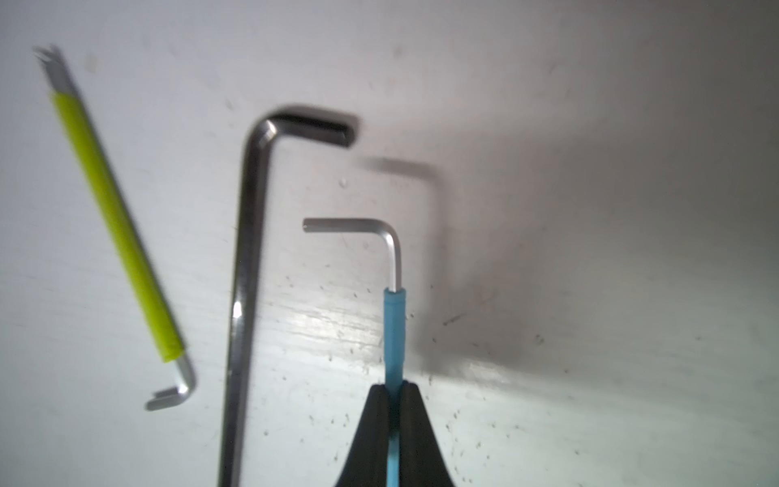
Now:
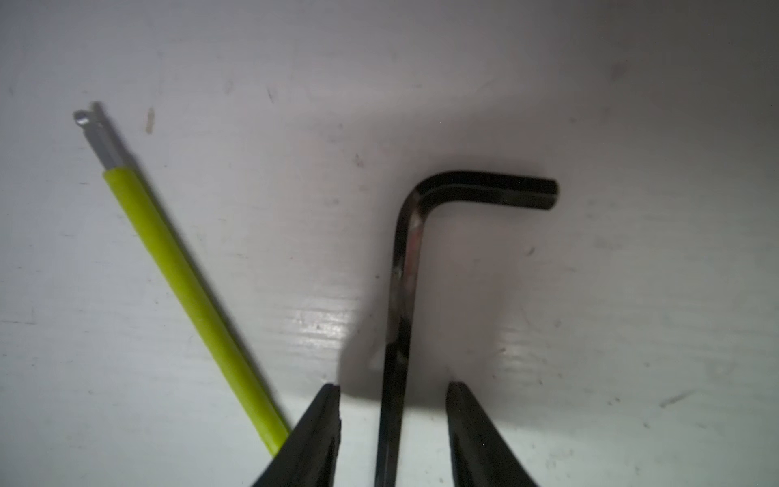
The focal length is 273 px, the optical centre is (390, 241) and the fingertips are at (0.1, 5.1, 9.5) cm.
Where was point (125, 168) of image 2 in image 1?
[69, 95]
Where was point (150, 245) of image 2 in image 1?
[79, 154]
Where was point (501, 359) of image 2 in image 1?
[326, 273]
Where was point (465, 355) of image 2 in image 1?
[301, 267]
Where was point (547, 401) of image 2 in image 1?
[360, 313]
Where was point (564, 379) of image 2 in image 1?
[372, 294]
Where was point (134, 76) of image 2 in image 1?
[81, 29]
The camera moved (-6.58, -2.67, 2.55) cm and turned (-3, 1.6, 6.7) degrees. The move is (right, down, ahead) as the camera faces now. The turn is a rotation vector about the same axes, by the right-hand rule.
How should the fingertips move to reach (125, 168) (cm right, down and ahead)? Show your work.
In image 1: (69, 95)
Lens distortion: small
Corrected for the turn = (69, 95) rotated by (3, -1.6, -6.7) degrees = (24, 112)
Shift in x = 24 - 125 = -101 px
Pixels from centre = 24 - 390 = -366 px
Depth = (focal length · move right - pixels from centre · move ahead) / shift = (273 · (-6.58) - (-366) · 2.55) / (-101) = (-1796.34 - (-933.3)) / (-101) = -863.04 / (-101) = 8.5 cm
Right of the camera ≈ -8.3 cm
Down from the camera ≈ -2.1 cm
From the fingertips = (right, down, depth) - fingertips = (-8.3, -2.1, 8.5) - (0.1, 5.1, 9.5) = (-8.4, -7.2, -1.0) cm
Between the fingers? no
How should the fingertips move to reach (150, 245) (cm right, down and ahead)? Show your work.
In image 1: (79, 154)
Lens distortion: small
Corrected for the turn = (79, 154) rotated by (3, -1.6, -6.7) degrees = (47, 174)
Shift in x = 47 - 150 = -103 px
Pixels from centre = 47 - 390 = -343 px
Depth = (focal length · move right - pixels from centre · move ahead) / shift = (273 · (-6.58) - (-343) · 2.55) / (-103) = (-1796.34 - (-874.65)) / (-103) = -921.69 / (-103) = 8.9 cm
Right of the camera = (x - centre x) · depth / focal length = (150 - 390) · 8.9 / 273 = -7.8 cm
Down from the camera = (y - centre y) · depth / focal length = (245 - 241) · 8.9 / 273 = 0.1 cm
From the fingertips = (right, down, depth) - fingertips = (-7.8, 0.1, 8.9) - (0.1, 5.1, 9.5) = (-7.9, -5.0, -0.6) cm
Between the fingers? no
